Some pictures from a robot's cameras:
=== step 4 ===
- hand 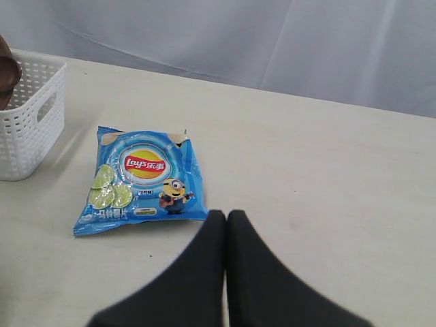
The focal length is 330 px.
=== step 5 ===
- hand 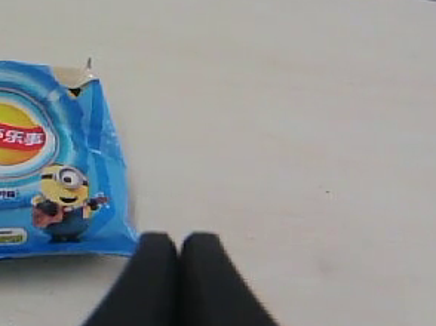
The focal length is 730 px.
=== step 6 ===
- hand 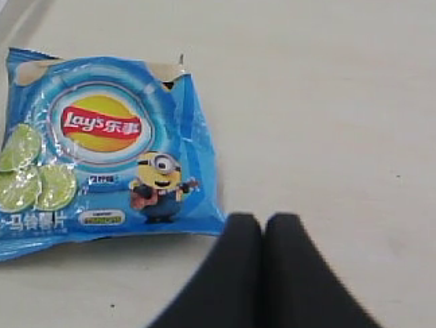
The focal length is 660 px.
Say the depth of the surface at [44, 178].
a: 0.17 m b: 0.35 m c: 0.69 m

b

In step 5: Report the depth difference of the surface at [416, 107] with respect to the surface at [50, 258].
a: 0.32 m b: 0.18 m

b

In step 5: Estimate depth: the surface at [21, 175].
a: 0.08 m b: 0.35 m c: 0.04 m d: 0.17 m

b

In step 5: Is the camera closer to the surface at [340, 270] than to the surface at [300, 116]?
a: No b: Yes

b

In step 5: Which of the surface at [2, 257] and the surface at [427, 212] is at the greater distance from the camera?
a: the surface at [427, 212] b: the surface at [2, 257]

a

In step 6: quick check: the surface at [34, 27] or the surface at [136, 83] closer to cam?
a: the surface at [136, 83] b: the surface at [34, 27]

a

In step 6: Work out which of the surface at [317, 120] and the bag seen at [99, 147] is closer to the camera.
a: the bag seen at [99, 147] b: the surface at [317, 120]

a

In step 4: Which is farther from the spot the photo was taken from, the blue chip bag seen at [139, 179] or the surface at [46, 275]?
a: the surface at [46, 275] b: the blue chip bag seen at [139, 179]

b

